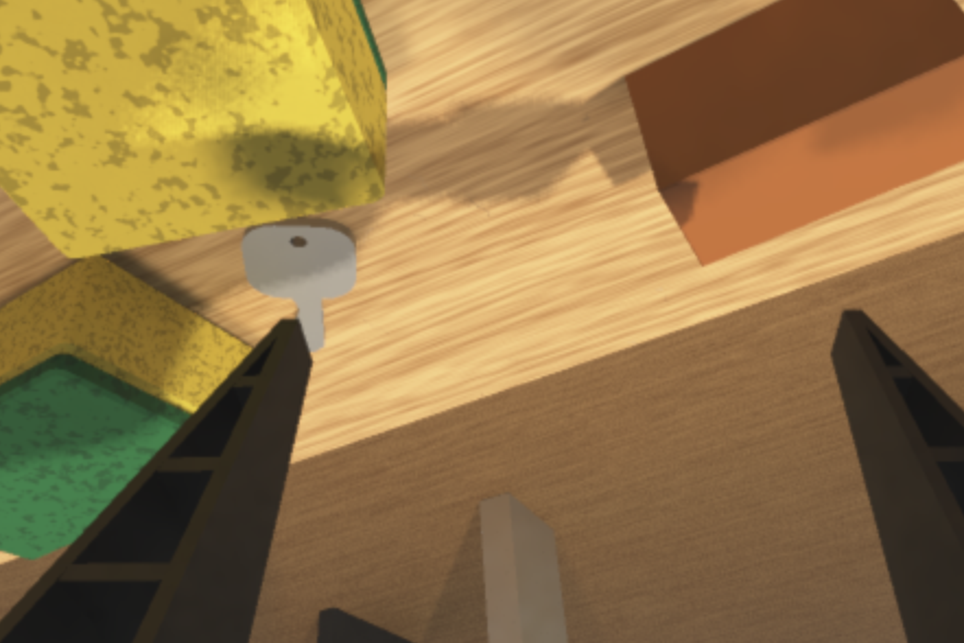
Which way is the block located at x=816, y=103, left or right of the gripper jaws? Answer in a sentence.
With respect to the fingers, the block located at x=816, y=103 is located on the right.
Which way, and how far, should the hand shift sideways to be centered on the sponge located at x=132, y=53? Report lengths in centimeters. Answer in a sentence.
Relative to the jaws, the side-to-side position of the sponge located at x=132, y=53 is 6.3 cm left.
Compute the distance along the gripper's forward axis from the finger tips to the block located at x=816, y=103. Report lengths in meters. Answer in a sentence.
The gripper's remaining advance to be level with the block located at x=816, y=103 is 0.044 m.
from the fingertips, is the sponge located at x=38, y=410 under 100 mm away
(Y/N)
N
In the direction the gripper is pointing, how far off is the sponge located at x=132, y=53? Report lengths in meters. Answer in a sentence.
Only counting the approach direction, the sponge located at x=132, y=53 is forward of the fingertip plane by 0.023 m.
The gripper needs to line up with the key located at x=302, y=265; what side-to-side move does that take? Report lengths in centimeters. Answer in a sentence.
The sideways correction needed to align the end effector with the key located at x=302, y=265 is 6.6 cm left.
